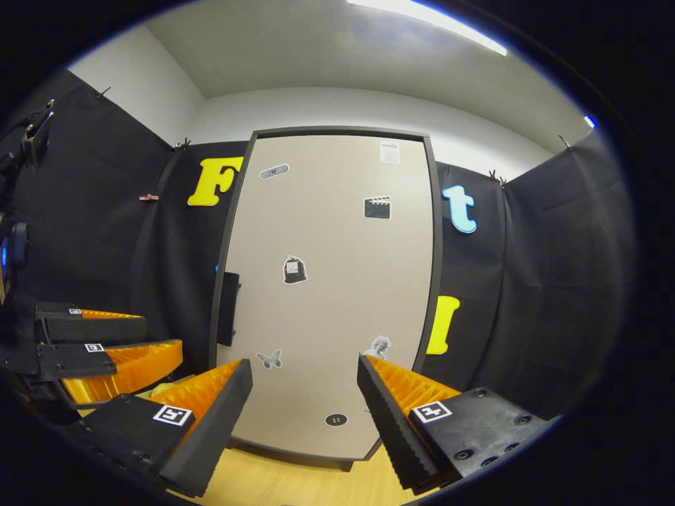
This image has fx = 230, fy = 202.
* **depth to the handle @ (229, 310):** 32 centimetres
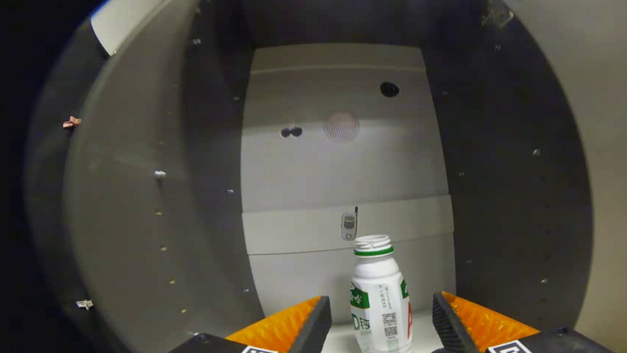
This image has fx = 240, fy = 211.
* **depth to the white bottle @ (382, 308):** 19 centimetres
